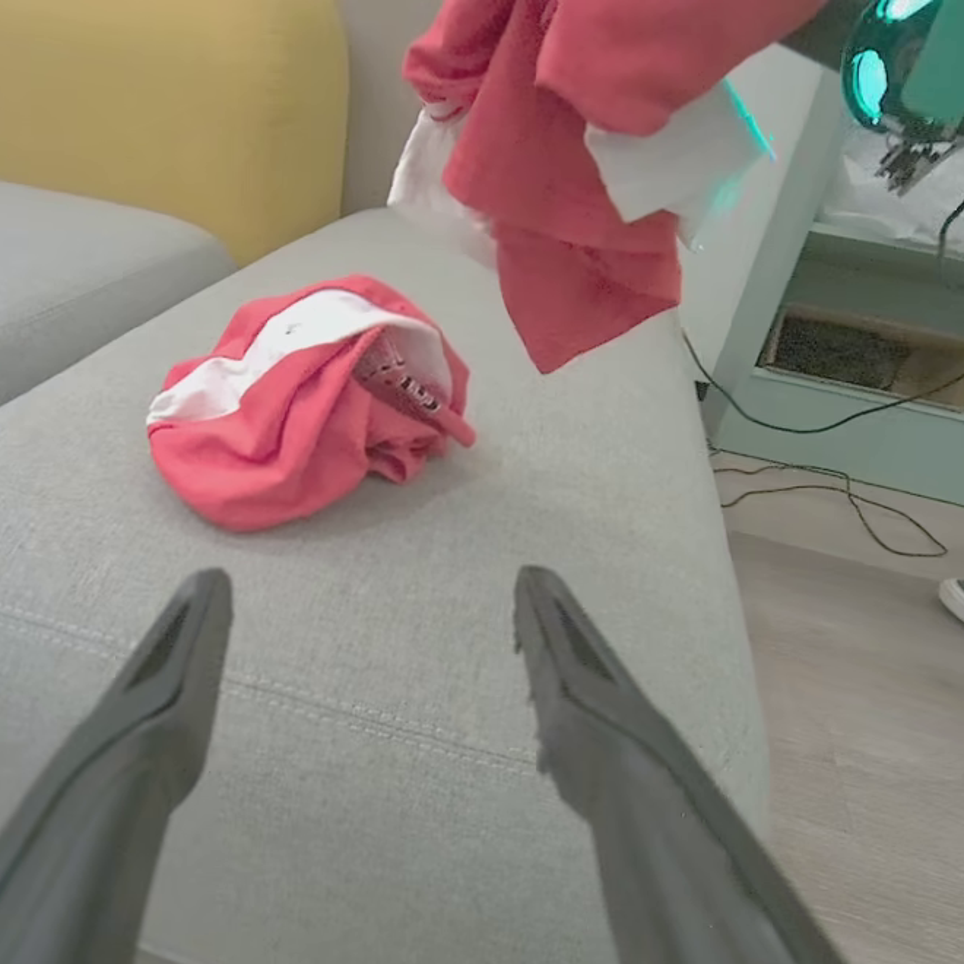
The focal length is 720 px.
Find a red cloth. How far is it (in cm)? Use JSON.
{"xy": [320, 403], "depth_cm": 35.7}
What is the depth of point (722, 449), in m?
1.404
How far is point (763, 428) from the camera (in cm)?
136.8
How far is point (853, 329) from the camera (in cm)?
129.4
